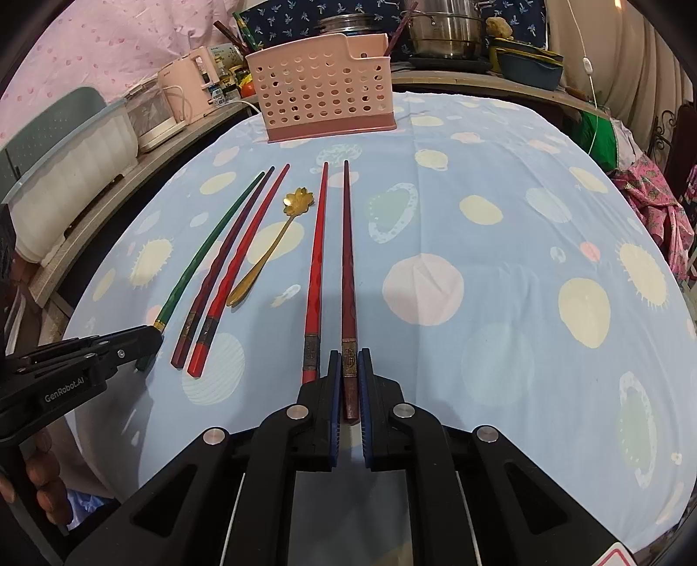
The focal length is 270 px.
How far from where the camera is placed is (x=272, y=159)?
0.293 meters

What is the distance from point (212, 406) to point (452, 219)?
0.631ft

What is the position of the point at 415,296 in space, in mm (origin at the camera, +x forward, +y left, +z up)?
(144, -36, -2)

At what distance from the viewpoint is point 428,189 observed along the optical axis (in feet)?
0.663

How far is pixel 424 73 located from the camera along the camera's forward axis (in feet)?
1.868

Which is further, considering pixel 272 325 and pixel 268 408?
pixel 272 325

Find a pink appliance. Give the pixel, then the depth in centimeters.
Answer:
(191, 87), 53.3 centimeters

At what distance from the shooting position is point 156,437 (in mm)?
112

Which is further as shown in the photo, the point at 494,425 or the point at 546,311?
the point at 546,311

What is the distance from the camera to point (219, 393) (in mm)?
126

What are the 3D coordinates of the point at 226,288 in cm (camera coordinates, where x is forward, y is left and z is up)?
(17.0, 8.4, 0.3)

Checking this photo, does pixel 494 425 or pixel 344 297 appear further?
pixel 344 297

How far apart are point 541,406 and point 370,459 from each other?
0.297 ft

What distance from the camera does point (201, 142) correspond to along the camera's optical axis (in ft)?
1.594

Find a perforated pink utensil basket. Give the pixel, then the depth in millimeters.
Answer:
(324,87), 268 millimeters

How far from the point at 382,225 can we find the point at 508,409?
0.140 m

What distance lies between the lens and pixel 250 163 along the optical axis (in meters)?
0.303

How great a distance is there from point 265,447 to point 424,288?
116 millimetres

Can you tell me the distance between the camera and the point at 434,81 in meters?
0.510
